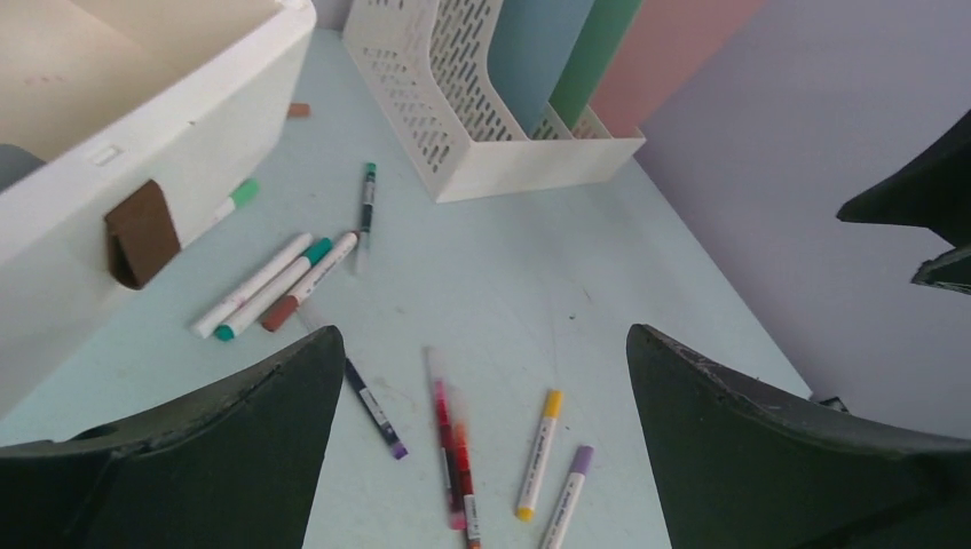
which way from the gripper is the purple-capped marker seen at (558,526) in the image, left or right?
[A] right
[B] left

[A] right

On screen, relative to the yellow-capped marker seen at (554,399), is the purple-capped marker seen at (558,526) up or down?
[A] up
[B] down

[B] down

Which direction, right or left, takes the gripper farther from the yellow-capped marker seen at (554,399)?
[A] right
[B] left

[B] left

